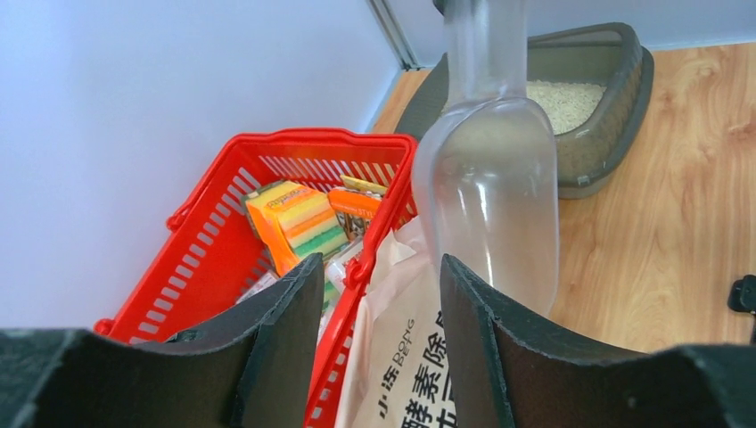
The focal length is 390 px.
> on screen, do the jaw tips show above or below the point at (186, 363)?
Above.
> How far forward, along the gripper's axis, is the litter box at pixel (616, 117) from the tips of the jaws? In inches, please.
11.8 in.
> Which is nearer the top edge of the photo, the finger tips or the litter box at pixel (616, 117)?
The litter box at pixel (616, 117).
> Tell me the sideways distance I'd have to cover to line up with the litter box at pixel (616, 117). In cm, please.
Right 27.5 cm.
